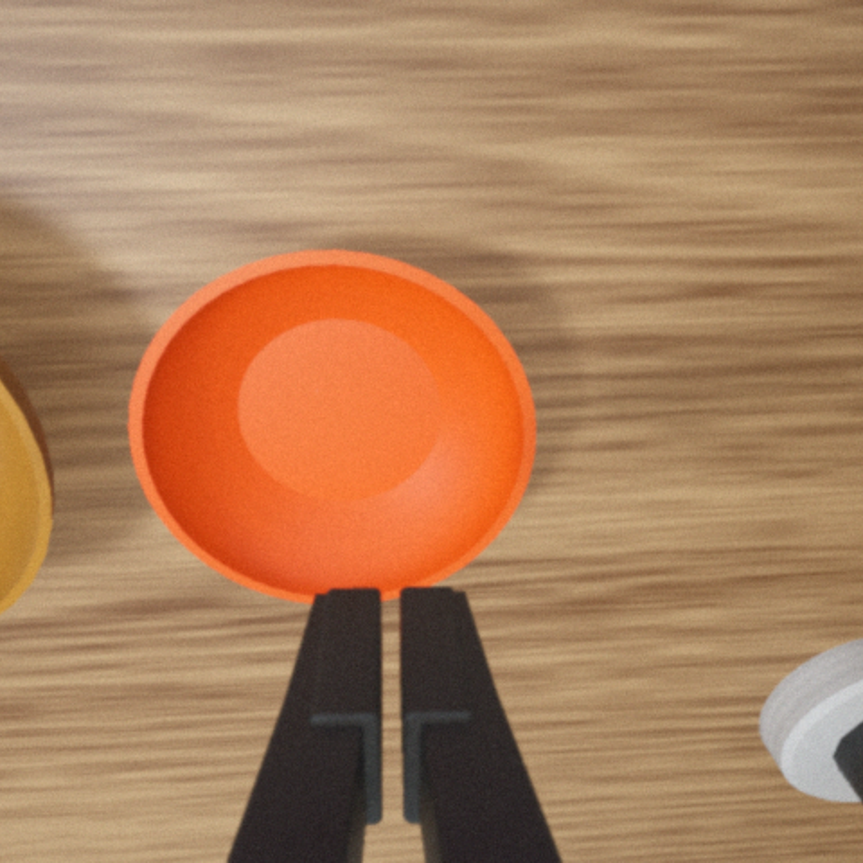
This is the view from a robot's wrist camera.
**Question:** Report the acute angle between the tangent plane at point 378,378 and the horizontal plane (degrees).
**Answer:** 0

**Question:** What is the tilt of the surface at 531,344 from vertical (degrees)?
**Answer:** 90

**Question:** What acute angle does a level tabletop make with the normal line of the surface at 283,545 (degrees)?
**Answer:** 43

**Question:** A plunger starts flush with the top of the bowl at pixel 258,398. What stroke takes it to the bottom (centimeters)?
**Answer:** 2.4

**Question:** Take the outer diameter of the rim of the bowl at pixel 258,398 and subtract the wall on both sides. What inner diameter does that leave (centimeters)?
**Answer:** 10.8

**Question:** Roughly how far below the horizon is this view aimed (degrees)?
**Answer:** 62

